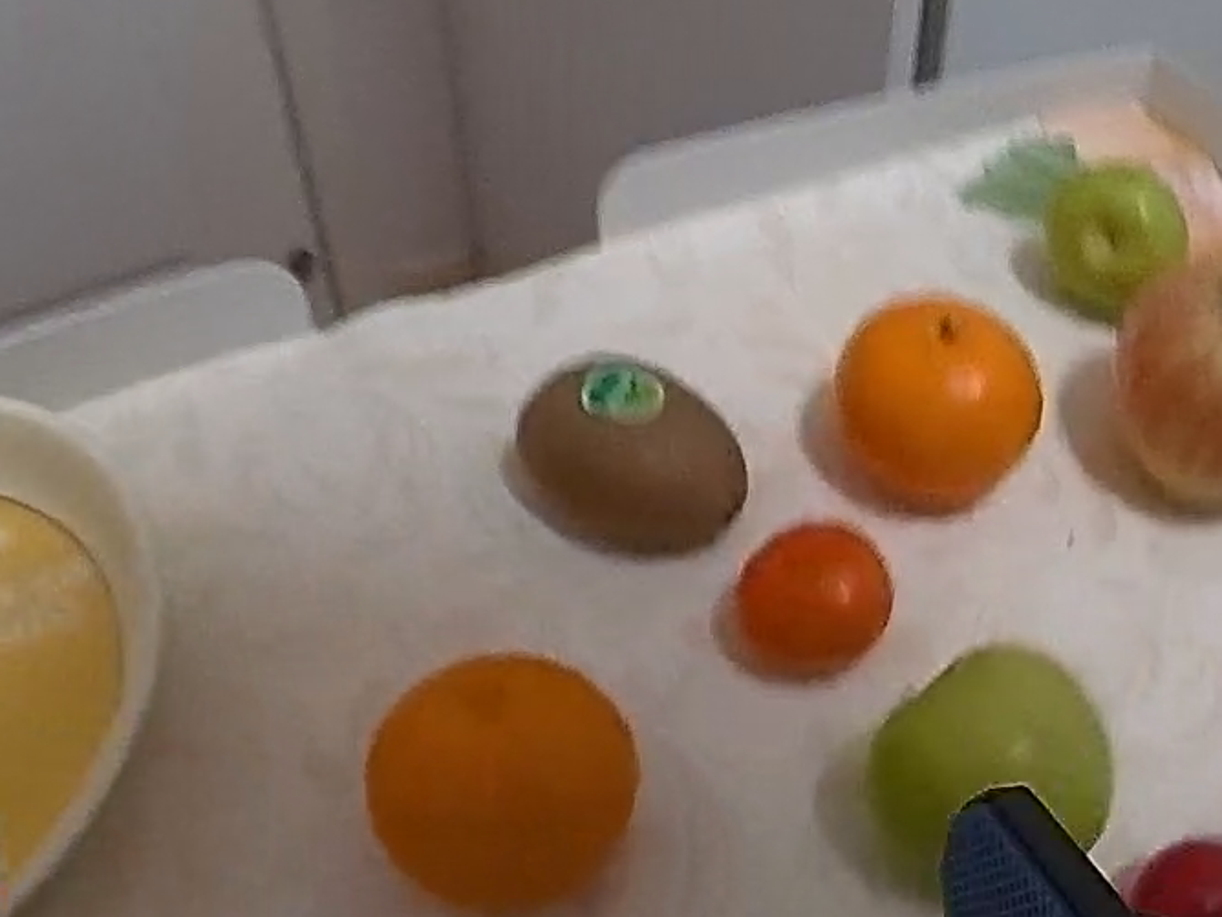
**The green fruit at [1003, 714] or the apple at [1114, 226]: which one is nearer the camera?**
The green fruit.

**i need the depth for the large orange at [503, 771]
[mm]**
214 mm.

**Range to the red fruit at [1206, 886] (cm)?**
19.0 cm.

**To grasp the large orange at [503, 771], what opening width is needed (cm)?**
5.4 cm.

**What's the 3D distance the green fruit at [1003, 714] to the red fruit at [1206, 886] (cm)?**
6.5 cm.

